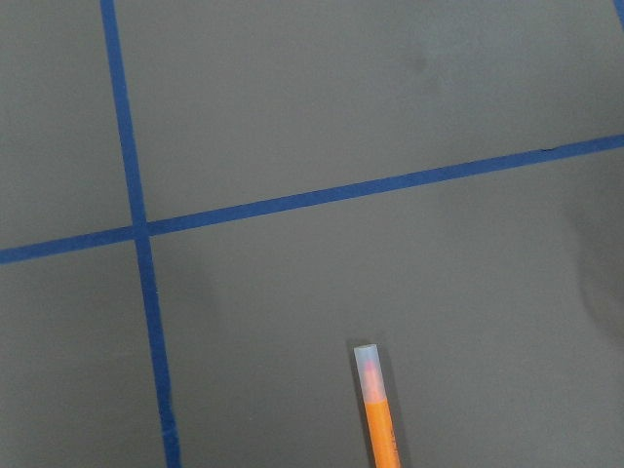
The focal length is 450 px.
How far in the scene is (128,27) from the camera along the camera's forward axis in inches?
13.35

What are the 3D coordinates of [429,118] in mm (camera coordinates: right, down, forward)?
(88, -88, 340)

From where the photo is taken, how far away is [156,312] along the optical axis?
312mm

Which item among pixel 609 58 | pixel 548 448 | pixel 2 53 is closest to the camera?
pixel 548 448

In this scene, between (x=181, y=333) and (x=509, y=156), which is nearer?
(x=181, y=333)

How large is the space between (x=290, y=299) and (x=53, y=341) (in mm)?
163

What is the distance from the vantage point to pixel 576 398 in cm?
31.7

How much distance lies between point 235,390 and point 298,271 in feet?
0.300

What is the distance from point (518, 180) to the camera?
337 mm

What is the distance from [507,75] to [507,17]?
49 mm

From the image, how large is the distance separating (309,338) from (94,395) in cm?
14.9

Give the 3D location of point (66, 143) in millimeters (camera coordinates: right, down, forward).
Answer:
(-176, -66, 325)

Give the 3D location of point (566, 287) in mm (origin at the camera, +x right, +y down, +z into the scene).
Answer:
(185, 37, 327)

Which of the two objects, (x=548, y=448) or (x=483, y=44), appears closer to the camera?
(x=548, y=448)

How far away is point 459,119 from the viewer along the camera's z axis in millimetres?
341

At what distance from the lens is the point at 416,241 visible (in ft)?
1.074

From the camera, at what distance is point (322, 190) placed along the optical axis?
329 millimetres

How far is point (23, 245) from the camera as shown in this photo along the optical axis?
0.314m

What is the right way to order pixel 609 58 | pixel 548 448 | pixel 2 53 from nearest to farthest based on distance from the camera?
pixel 548 448 → pixel 2 53 → pixel 609 58

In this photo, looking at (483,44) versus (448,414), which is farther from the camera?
(483,44)

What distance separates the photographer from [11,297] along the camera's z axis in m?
0.309

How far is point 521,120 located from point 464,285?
0.134 m

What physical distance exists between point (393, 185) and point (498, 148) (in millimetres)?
86
